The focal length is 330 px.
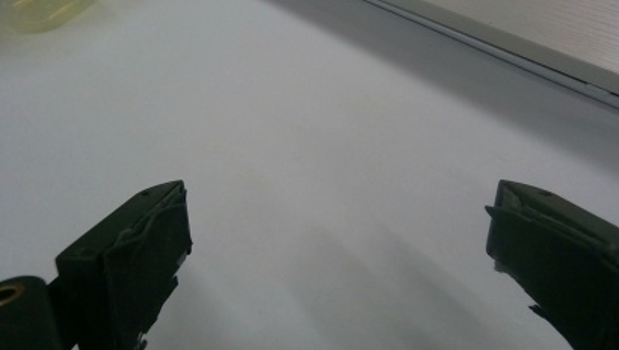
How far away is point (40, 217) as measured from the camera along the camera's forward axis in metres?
0.159

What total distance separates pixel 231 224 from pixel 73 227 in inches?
3.05

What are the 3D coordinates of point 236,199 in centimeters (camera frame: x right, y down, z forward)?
(-3.4, 1.2, 15.4)

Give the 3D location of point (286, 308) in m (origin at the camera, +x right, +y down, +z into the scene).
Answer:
(-0.009, 0.051, 0.125)

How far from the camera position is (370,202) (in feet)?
0.480

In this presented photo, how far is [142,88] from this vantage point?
8.01 inches

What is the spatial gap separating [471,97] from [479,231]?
0.254 ft

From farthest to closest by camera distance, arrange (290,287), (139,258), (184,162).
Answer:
(184,162) > (290,287) > (139,258)

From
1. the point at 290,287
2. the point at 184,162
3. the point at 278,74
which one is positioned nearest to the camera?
the point at 290,287

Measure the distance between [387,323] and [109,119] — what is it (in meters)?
0.184

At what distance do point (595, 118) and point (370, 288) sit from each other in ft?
0.457

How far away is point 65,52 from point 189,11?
0.302 ft

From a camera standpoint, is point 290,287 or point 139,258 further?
point 290,287

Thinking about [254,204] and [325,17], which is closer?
[254,204]

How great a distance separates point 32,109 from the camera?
0.203 metres

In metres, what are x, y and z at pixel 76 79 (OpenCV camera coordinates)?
(-0.154, -0.063, 0.215)

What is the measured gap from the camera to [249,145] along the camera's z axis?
0.560 ft

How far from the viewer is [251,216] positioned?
5.84 inches

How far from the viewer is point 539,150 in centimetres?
15.2

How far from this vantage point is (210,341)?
12.2cm

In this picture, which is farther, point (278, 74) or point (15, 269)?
point (278, 74)

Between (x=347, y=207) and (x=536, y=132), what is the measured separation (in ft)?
0.328

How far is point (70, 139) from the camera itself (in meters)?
0.185
